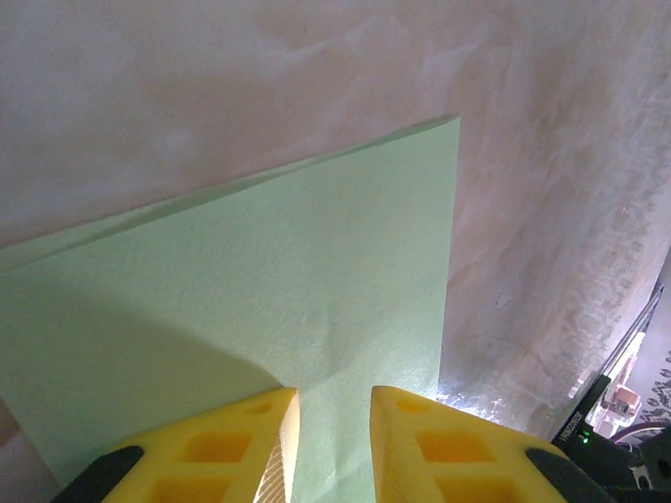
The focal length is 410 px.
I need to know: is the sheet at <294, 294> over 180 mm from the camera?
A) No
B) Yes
A
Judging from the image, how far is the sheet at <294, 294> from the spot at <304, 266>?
6 mm.
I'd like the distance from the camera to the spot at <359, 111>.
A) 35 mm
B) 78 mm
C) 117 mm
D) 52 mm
B
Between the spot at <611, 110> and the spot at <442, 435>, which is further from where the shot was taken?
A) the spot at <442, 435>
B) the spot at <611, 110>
B
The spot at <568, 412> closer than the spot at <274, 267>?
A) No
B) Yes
A
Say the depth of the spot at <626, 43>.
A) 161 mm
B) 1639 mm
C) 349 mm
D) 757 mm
A
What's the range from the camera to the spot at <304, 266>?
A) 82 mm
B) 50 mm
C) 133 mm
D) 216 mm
A
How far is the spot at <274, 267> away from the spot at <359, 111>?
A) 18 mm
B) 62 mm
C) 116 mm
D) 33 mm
D
